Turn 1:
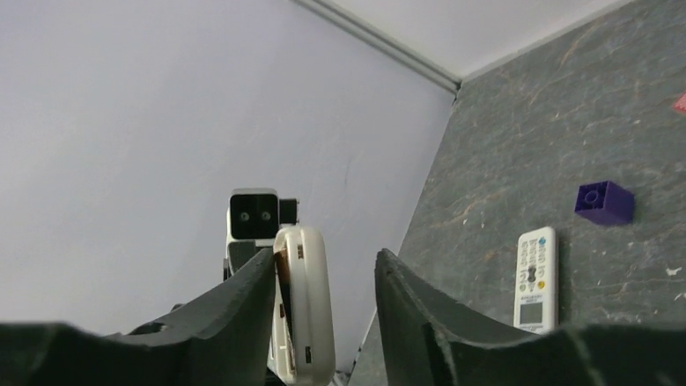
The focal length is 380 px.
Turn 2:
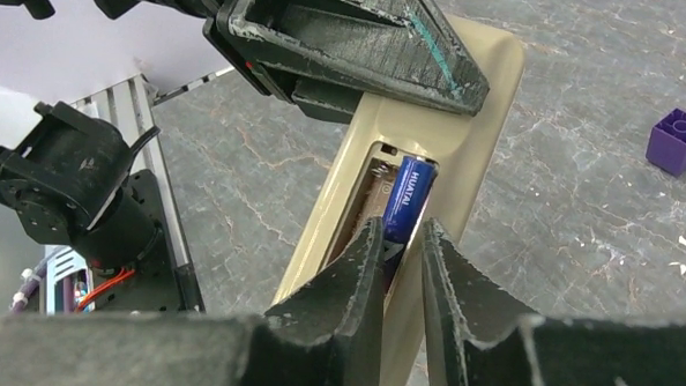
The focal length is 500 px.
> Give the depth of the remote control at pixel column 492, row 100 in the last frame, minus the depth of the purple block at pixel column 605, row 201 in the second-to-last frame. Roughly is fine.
-20 centimeters.
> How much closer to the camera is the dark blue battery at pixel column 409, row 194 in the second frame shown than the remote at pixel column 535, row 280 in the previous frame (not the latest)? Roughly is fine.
28 centimeters.
